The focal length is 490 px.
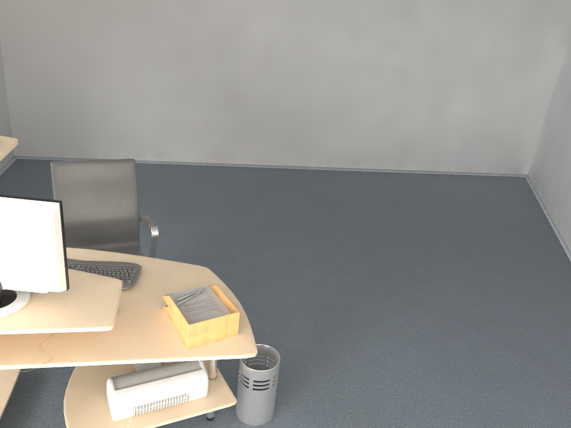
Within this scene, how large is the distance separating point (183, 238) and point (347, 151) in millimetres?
3027

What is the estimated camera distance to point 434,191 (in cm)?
633

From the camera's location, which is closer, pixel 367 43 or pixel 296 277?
pixel 296 277

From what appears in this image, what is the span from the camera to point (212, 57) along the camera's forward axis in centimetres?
586

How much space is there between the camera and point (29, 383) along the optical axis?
2.71 metres

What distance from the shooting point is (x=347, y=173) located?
6668mm

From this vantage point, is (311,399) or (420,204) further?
(420,204)

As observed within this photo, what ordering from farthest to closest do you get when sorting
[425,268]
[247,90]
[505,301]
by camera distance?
[247,90], [425,268], [505,301]

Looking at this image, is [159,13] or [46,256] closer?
[46,256]

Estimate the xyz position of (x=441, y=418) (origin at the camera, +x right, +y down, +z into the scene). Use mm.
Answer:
(873, 1148, 2770)

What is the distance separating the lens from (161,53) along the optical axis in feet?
18.8

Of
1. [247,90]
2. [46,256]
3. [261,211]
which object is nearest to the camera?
[46,256]

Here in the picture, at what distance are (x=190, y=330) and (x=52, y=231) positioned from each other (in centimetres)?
64

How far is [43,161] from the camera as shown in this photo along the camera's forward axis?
233 inches

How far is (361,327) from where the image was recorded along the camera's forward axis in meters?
3.48

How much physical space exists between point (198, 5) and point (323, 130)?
2147 millimetres

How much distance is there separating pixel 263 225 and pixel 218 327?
2850 mm

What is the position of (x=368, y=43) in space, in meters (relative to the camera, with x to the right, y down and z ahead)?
(1.03, -2.12, 6.14)

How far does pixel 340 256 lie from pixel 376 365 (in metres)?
1.44

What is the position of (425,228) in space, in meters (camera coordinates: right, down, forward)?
(1.47, 0.15, 5.22)

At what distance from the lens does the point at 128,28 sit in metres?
5.57

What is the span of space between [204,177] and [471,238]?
3.10m

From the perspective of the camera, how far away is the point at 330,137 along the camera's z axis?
6.55 metres
